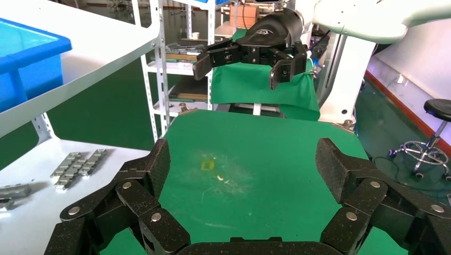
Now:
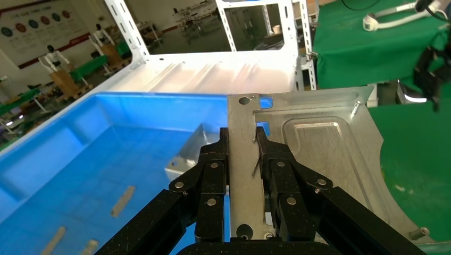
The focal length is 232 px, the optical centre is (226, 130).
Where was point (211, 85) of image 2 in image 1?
hidden
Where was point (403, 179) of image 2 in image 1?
[226, 172]
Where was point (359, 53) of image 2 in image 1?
[250, 73]
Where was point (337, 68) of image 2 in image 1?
[231, 82]
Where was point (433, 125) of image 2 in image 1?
[264, 132]
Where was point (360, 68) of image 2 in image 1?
[249, 86]
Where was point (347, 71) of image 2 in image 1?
[238, 87]
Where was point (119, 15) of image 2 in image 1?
out of view
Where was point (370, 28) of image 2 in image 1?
hidden
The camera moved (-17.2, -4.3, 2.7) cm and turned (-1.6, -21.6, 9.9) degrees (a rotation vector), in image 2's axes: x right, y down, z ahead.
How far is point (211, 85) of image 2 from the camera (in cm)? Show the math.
Same point in image 1: hidden, so can't triangulate
Depth: about 64.9 cm
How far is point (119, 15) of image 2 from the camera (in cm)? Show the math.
Same point in image 1: out of view, so can't triangulate
Depth: about 83.8 cm
